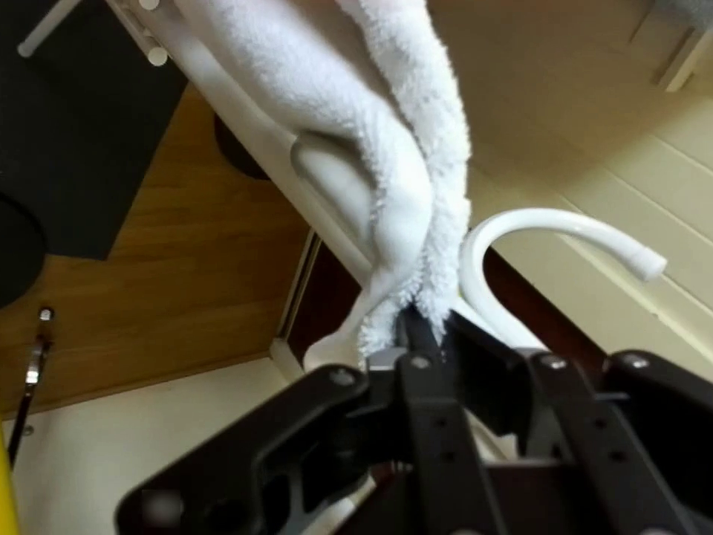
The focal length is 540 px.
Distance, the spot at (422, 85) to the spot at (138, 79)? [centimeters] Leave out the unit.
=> 119.8
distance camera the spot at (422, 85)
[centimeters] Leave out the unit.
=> 14.8
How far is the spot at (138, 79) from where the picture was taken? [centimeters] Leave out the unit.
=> 117.7
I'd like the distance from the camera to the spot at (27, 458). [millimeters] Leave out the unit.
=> 1695
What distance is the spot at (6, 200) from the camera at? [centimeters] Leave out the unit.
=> 122.2
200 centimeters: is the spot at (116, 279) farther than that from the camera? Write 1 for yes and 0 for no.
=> 0
